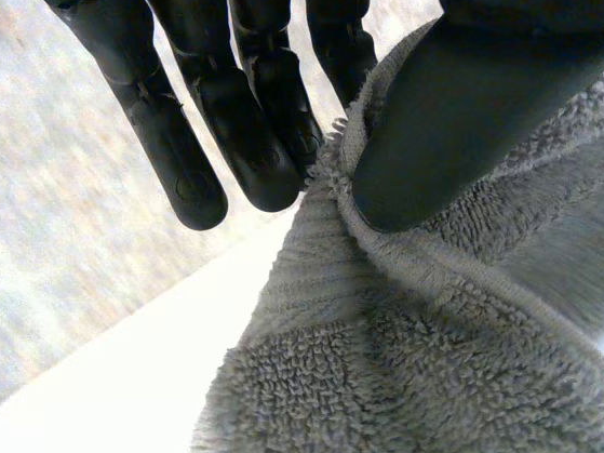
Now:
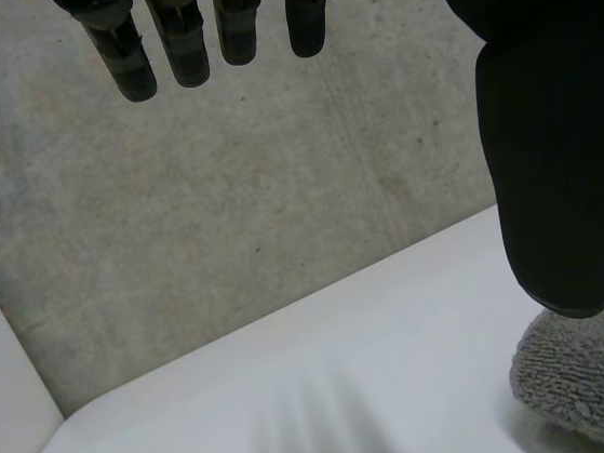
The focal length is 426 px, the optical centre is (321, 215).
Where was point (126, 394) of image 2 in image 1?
[44, 384]
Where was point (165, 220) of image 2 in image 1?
[59, 189]
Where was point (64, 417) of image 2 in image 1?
out of view
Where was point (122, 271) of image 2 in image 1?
[16, 253]
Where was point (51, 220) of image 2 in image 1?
out of view
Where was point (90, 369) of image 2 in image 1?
out of view
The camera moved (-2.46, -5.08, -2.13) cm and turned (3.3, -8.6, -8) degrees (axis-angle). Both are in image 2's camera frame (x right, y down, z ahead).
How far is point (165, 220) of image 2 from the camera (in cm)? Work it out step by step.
In image 1: (59, 189)
Lens distortion: small
With the camera's turn undone = (59, 189) rotated by (-3.3, 8.6, 8) degrees = (145, 185)
Shift in y = 185 − 220 = -35 px
Pixels from centre = 185 − 215 = -30 px
Depth = (focal length × move down − pixels from centre × move ahead) ÷ shift = (426 × (-5.08) − (-30) × (-2.13)) ÷ (-35) = (-2164.08 − 63.9) ÷ (-35) = -2227.98 ÷ (-35) = 63.7 cm
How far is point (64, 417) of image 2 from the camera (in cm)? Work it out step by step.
In image 1: out of view, so can't triangulate
Estimated depth ≈ 61.4 cm
